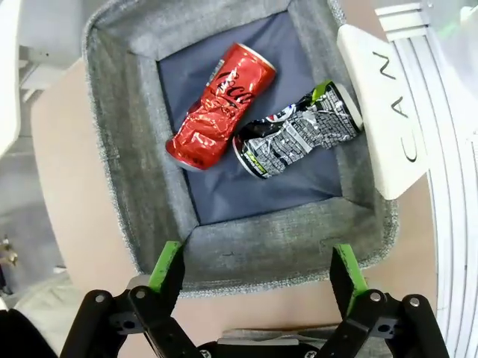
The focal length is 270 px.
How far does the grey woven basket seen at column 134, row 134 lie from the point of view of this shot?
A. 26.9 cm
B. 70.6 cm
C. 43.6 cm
A.
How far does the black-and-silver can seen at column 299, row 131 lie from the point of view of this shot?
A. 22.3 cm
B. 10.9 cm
A.
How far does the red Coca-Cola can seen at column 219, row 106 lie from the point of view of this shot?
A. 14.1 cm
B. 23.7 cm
B.
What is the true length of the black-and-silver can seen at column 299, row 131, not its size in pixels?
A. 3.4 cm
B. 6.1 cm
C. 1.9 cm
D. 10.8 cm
D.
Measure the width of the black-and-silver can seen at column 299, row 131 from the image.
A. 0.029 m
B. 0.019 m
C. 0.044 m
C.
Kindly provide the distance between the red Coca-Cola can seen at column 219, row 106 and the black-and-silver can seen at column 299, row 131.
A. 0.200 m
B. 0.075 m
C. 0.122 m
B.
